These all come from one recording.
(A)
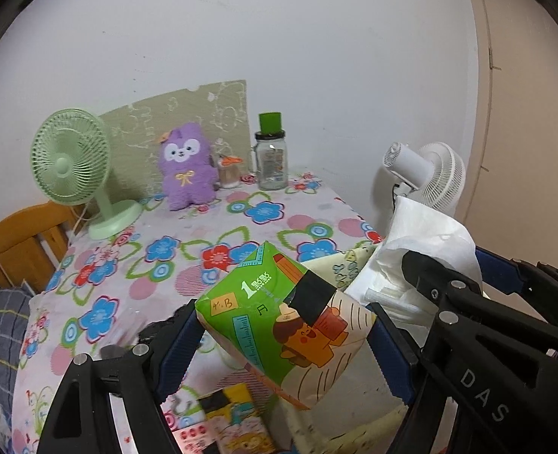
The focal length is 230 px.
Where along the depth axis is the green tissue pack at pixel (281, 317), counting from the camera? 95 mm.
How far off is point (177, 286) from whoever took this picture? 319 mm.
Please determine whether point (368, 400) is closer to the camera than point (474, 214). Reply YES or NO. YES.
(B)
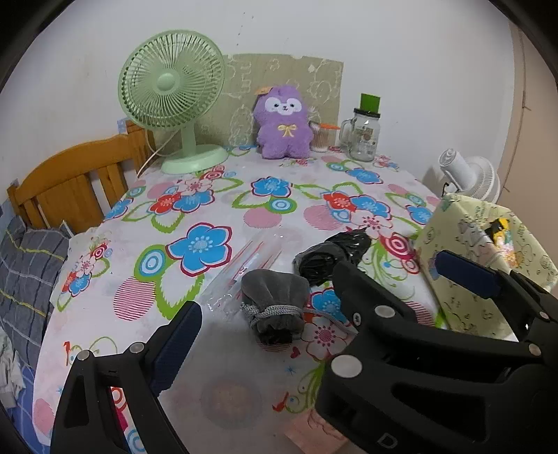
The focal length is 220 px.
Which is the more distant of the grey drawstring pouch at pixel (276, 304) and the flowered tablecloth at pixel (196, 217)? The flowered tablecloth.
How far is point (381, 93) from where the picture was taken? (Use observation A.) 636 mm.
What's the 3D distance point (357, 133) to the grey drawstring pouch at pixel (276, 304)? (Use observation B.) 503 mm.
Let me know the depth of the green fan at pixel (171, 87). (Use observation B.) 269 mm.
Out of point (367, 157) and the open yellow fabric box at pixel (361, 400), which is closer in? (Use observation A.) The open yellow fabric box at pixel (361, 400).
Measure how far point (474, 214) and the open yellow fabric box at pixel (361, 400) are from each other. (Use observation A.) 1176 mm.
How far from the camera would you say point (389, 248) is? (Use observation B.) 260 mm.
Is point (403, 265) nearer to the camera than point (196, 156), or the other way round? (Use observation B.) Point (403, 265).
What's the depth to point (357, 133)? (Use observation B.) 479 mm.
